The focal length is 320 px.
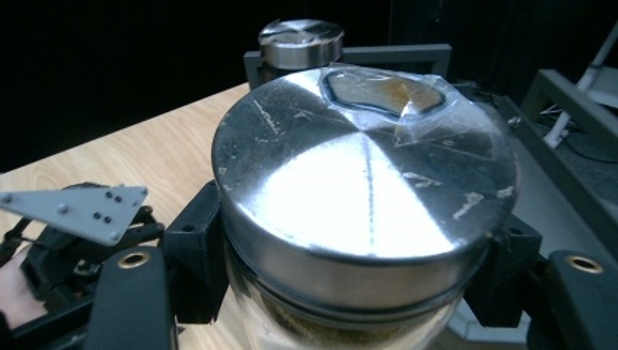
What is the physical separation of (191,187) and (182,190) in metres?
0.01

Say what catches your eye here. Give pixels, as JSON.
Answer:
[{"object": "jar", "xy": [365, 190]}]

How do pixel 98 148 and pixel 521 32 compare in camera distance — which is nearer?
pixel 98 148

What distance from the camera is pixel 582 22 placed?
1.66 metres

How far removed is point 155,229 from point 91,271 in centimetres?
6.5

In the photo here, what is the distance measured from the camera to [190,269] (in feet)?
0.23

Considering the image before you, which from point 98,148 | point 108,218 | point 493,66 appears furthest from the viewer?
point 493,66

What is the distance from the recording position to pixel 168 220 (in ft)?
1.14

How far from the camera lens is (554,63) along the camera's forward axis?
5.810 feet

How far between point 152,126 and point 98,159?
0.10m

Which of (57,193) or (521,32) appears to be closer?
(57,193)

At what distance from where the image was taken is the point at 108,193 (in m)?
0.21

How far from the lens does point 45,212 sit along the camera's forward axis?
0.18 meters

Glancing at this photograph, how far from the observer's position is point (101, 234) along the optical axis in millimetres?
192

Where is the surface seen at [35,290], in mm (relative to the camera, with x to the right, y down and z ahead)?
(-180, 77, 208)

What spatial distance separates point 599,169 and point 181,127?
1859mm

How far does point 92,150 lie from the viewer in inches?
17.83

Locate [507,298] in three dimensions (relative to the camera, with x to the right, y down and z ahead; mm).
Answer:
(45, 28, 71)
